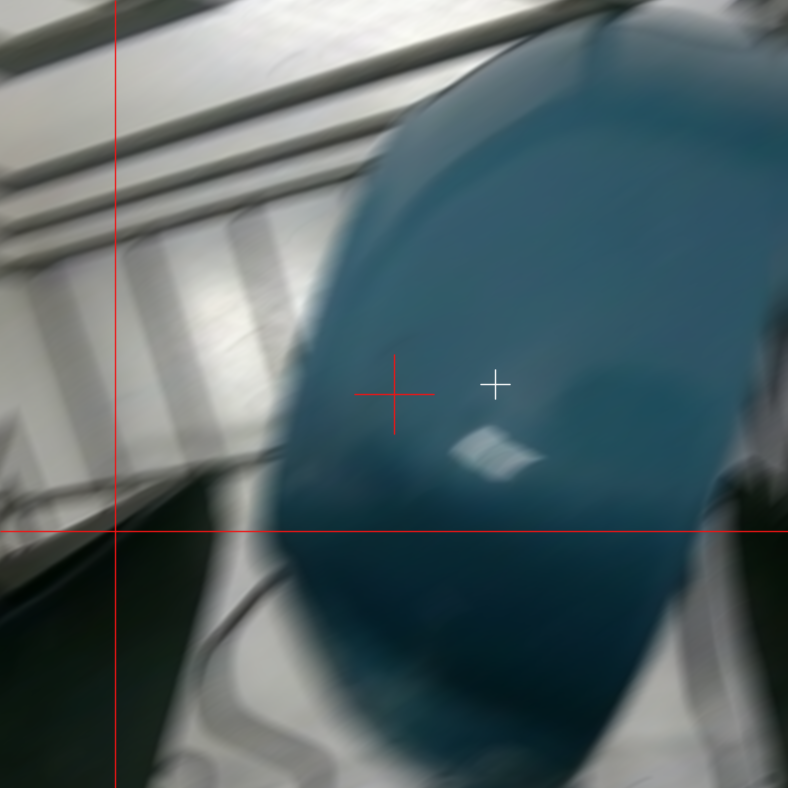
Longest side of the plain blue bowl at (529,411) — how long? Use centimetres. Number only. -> 9.6
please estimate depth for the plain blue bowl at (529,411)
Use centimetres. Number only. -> 8.6
